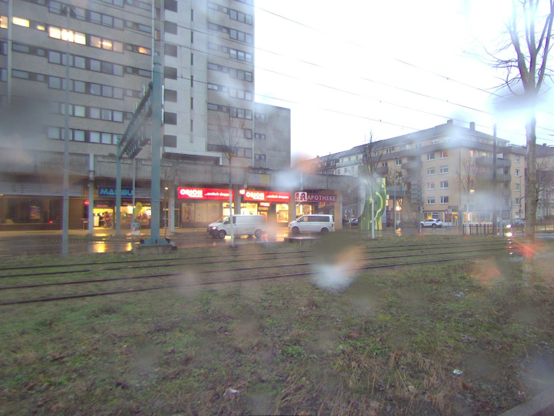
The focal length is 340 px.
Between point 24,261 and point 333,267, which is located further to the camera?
point 24,261

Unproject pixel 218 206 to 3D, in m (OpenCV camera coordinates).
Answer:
(-7.21, -0.17, 42.26)

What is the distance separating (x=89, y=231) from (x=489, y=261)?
30.5 m

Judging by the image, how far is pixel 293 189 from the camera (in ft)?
135

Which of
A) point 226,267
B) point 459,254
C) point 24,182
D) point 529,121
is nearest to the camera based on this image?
point 529,121

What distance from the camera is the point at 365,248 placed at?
14204mm

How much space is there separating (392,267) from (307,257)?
3022 mm

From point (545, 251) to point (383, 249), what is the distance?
5.89m

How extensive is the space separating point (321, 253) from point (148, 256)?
5.86 m

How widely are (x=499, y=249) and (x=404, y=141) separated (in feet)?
210

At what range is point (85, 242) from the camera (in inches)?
1384

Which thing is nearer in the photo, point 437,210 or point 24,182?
point 24,182

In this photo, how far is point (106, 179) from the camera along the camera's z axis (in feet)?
119

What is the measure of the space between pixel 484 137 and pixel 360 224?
137 feet

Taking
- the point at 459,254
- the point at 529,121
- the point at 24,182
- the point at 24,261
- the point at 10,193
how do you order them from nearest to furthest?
the point at 529,121, the point at 24,261, the point at 459,254, the point at 24,182, the point at 10,193

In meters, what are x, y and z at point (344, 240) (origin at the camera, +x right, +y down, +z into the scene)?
(3.64, 1.68, 18.43)

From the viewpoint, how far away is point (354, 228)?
1493 inches

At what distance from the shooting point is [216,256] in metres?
11.4

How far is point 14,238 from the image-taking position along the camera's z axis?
24.3m

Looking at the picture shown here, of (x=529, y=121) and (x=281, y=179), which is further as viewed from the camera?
(x=281, y=179)

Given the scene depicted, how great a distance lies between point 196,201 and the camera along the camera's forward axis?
135ft

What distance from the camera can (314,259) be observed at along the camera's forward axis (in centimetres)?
1036

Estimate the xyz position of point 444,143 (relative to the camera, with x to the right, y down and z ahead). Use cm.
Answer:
(3125, -1154, 6351)
